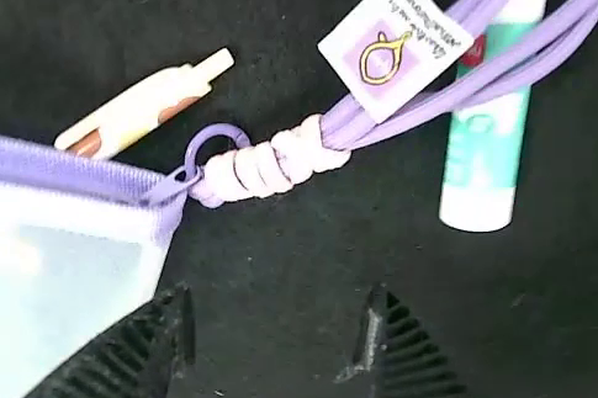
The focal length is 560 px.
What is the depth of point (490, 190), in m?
0.17
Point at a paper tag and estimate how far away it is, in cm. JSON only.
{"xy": [393, 28], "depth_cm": 14.8}
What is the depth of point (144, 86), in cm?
17.3
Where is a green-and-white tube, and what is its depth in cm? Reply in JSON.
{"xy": [483, 125], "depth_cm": 16.4}
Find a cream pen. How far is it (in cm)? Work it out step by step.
Position in the image: (144, 100)
Edge pixels: (75, 152), (227, 51)
Apparent size = √((227 - 75)² + (152 - 51)²) = 182 px
Physical size ≈ 5.7 cm
Distance from the camera = focal length × physical size / apparent size = 560 × 5.7 / 182 = 17.5 cm
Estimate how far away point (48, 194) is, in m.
0.17
